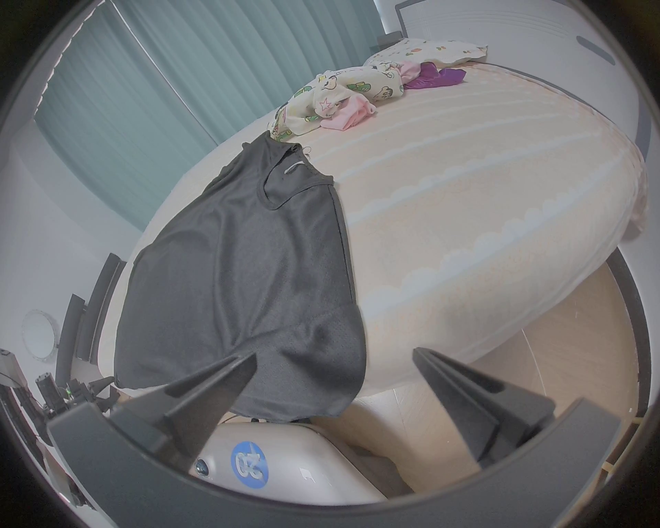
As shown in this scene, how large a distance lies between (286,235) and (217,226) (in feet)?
0.490

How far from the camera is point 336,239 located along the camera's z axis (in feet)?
0.460

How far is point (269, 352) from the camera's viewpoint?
113 millimetres

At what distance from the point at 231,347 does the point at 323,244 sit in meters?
0.114

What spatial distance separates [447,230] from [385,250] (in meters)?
0.049

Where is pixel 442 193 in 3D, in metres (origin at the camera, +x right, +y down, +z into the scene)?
(0.096, -0.060, 0.130)

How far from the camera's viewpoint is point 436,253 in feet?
0.362

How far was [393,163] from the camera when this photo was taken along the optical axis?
17.4cm

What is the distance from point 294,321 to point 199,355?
0.396 ft

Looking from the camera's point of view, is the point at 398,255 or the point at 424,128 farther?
the point at 424,128

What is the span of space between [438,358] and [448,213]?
105 mm

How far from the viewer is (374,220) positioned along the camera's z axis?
14.3 centimetres

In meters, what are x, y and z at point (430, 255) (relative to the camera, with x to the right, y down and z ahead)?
(0.068, -0.006, 0.111)

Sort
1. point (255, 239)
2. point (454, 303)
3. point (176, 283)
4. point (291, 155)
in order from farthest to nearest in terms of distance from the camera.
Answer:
point (291, 155) > point (176, 283) > point (255, 239) > point (454, 303)

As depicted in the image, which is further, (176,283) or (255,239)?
(176,283)

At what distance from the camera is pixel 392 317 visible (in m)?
0.106

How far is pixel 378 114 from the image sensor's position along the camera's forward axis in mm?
264

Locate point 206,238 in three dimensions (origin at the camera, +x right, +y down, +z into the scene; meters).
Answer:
(-0.189, -0.040, 0.238)

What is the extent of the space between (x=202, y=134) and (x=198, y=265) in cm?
175.1

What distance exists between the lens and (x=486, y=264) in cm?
9.5

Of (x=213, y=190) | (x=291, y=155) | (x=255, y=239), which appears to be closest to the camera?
(x=255, y=239)

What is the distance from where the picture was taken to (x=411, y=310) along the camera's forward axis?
10.4 cm
